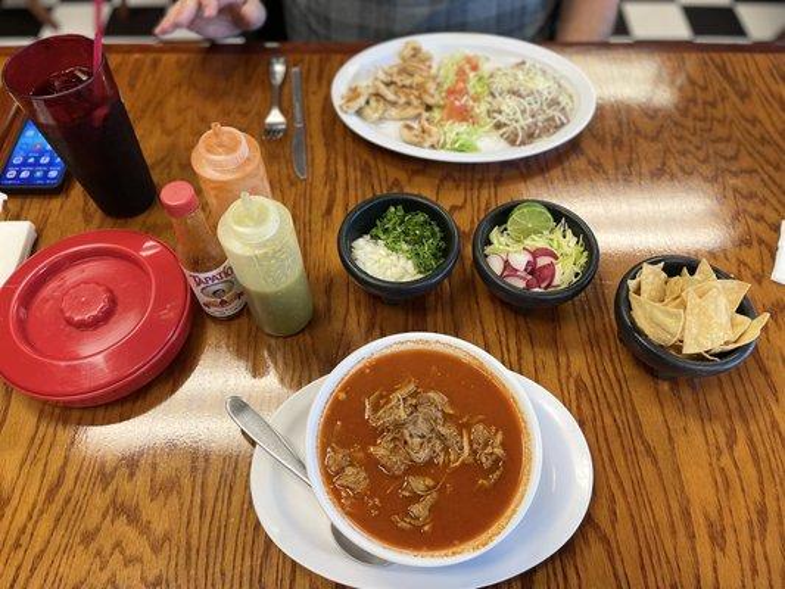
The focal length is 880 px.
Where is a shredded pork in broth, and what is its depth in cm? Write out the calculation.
Pixel: (413, 457)
Edges: (324, 466), (519, 446)
Apparent size = sqrt((519 - 324)**2 + (466 - 446)**2) = 196 px
True size ~ 15.1 cm
Distance from the camera = focal length * true size / apparent size = 880 * 15.1 / 196 = 67.8 cm
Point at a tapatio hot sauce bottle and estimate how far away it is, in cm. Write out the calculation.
Pixel: (202, 254)
Edges: (170, 183), (229, 317)
Apparent size = sqrt((229 - 170)**2 + (317 - 183)**2) = 146 px
True size ~ 12.4 cm
Distance from the camera = focal length * true size / apparent size = 880 * 12.4 / 146 = 74.7 cm
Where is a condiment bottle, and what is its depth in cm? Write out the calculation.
Pixel: (267, 262)
Edges: (243, 193), (292, 333)
Apparent size = sqrt((292 - 243)**2 + (333 - 193)**2) = 148 px
True size ~ 12.0 cm
Distance from the camera = focal length * true size / apparent size = 880 * 12.0 / 148 = 71.4 cm
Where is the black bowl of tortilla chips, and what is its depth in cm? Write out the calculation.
Pixel: (685, 317)
Edges: (616, 295), (756, 340)
Apparent size = sqrt((756 - 616)**2 + (340 - 295)**2) = 147 px
True size ~ 12.2 cm
Distance from the camera = focal length * true size / apparent size = 880 * 12.2 / 147 = 73.0 cm
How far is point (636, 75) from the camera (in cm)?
101.9
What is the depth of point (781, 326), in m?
0.794
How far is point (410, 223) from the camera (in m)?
0.809
